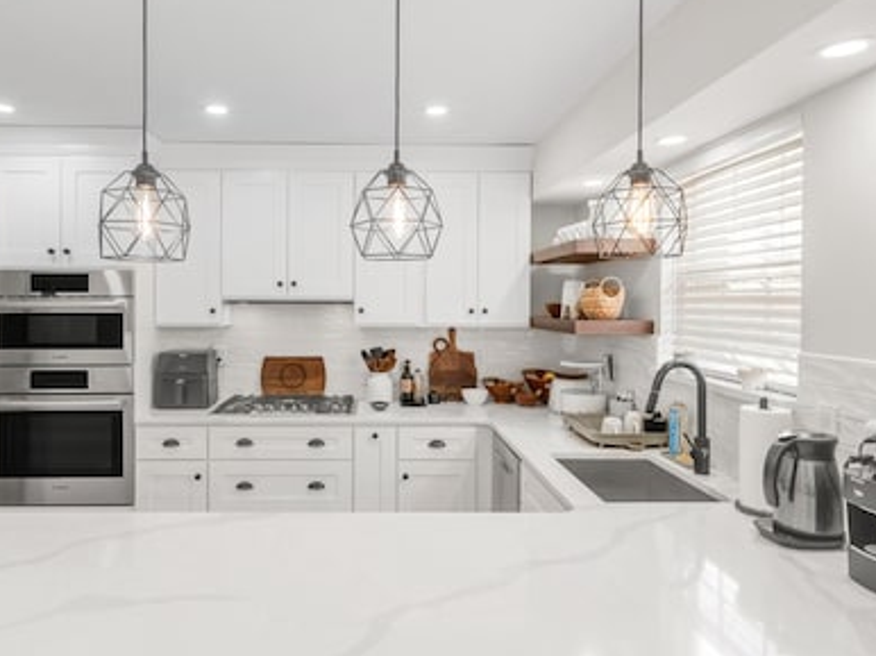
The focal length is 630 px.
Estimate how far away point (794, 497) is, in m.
1.438
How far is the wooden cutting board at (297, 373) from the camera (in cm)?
389.3
